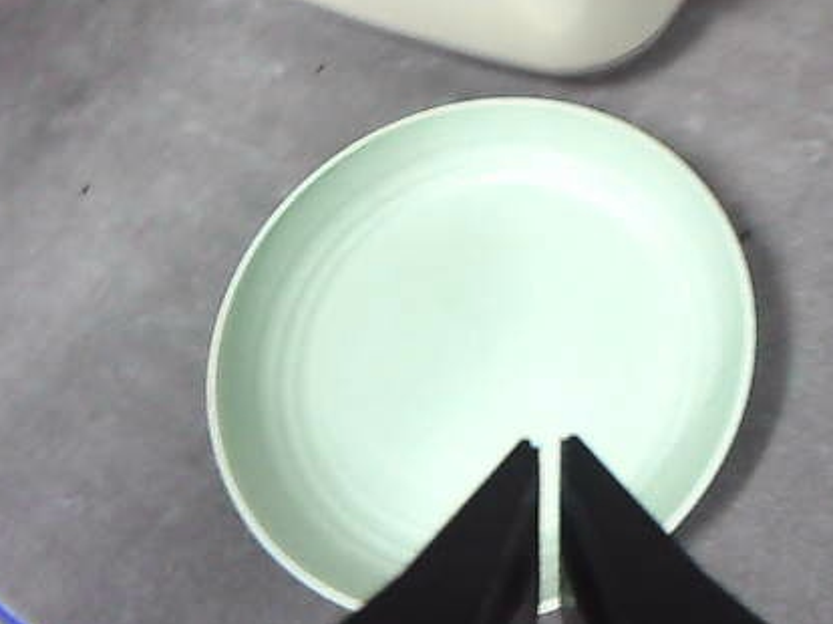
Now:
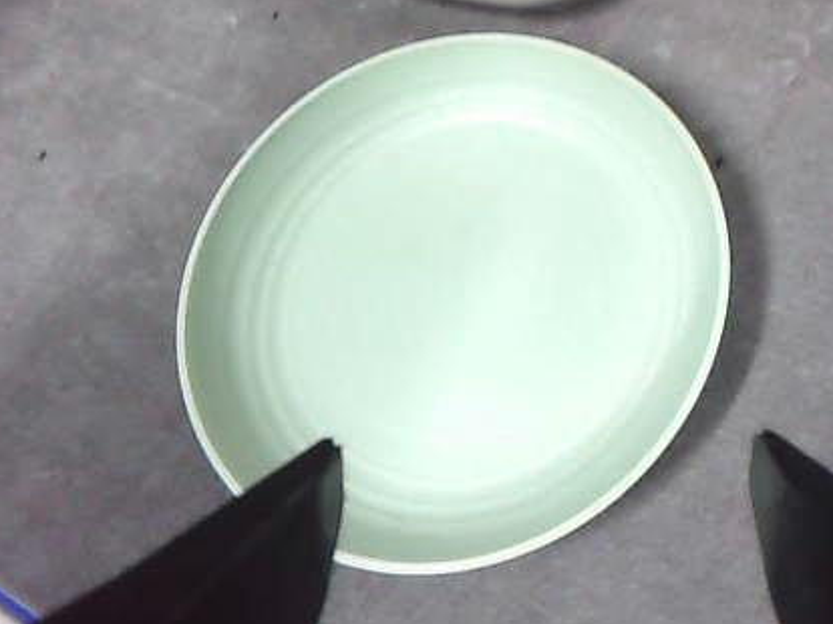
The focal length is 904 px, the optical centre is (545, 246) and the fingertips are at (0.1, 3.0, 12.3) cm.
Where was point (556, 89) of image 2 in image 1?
[589, 155]
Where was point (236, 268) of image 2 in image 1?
[269, 311]
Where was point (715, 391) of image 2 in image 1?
[735, 463]
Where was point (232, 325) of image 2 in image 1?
[261, 366]
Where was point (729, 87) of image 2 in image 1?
[757, 163]
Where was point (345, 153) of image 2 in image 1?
[381, 206]
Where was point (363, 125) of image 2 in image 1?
[400, 179]
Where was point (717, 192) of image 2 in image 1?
[743, 264]
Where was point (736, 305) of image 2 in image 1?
[759, 377]
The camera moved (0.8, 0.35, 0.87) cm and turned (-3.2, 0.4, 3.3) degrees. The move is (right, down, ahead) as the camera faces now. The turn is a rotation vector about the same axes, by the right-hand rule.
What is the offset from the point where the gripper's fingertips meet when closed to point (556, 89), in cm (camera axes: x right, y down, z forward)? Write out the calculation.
In image 1: (589, 155)
Lens distortion: small
Corrected for the turn = (589, 155) rotated by (3.2, -0.4, -3.3) degrees = (576, 101)
Parallax in x = 576 - 556 = 20 px
Pixels from centre = 576 - 545 = 31 px
Depth = (focal length * move right - pixels from centre * move ahead) / parallax = (904 * 0.8 - 31 * 0.87) / 20 = (723.2 - 26.97) / 20 = 696.23 / 20 = 34.8 cm
Right of the camera = (x - centre x) * depth / focal length = (556 - 545) * 34.8 / 904 = 0.4 cm
Down from the camera = (y - centre y) * depth / focal length = (89 - 246) * 34.8 / 904 = -6.0 cm
Offset = (right, down, depth) - fingertips = (0.4, -6.0, 34.8) - (0.1, 3.0, 12.3) = (0.3, -9.0, 22.5) cm
Between the fingers? no
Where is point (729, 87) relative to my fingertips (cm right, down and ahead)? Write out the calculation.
In image 1: (757, 163)
Lens distortion: small
Corrected for the turn = (757, 163) rotated by (3.2, -0.4, -3.3) degrees = (745, 100)
Parallax in x = 745 - 729 = 16 px
Pixels from centre = 745 - 545 = 200 px
Depth = (focal length * move right - pixels from centre * move ahead) / parallax = (904 * 0.8 - 200 * 0.87) / 16 = (723.2 - 174) / 16 = 549.2 / 16 = 34.3 cm
Right of the camera = (x - centre x) * depth / focal length = (729 - 545) * 34.3 / 904 = 7.0 cm
Down from the camera = (y - centre y) * depth / focal length = (87 - 246) * 34.3 / 904 = -6.0 cm
Offset = (right, down, depth) - fingertips = (7.0, -6.0, 34.3) - (0.1, 3.0, 12.3) = (6.9, -9.0, 22.0) cm
Between the fingers? no
